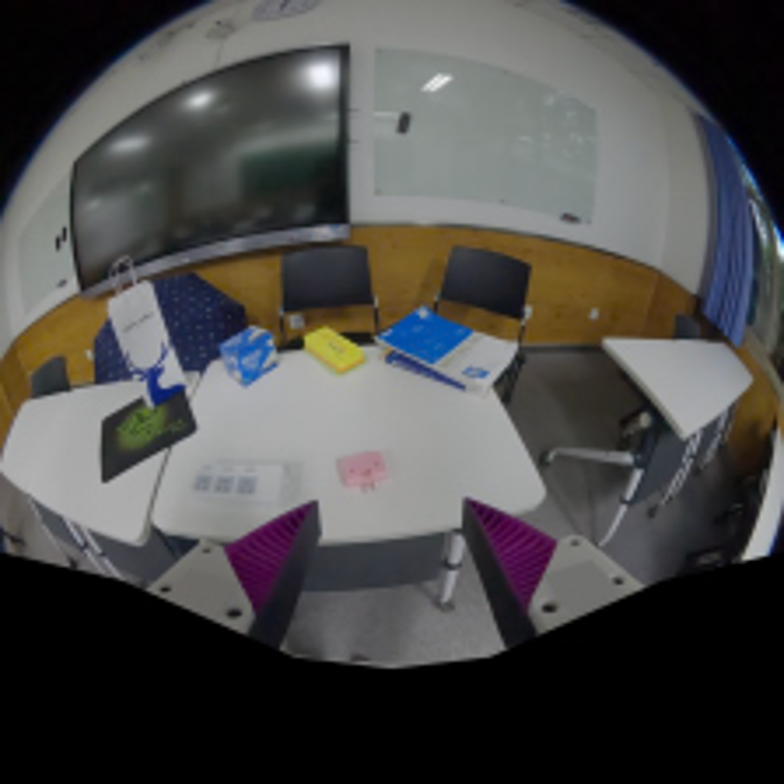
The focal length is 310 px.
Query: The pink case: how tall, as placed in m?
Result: It stands 0.025 meters high.
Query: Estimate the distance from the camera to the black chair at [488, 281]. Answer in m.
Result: About 1.470 meters from the camera.
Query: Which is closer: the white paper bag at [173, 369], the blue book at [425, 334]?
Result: The white paper bag is nearer the lens.
